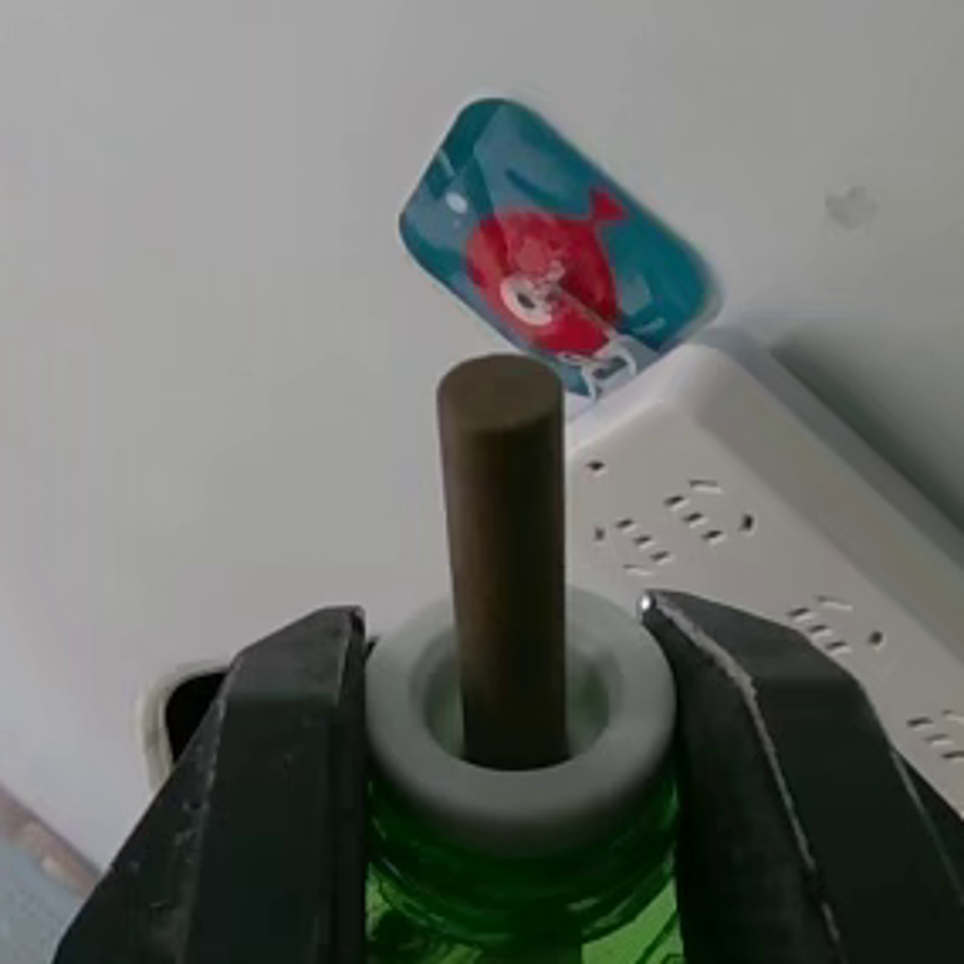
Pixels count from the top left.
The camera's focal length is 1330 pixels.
Longest side of the brown wick — how long in meters? -> 0.026 m
Estimate the distance from the camera to the brown wick. Answer in meters. -> 0.079 m
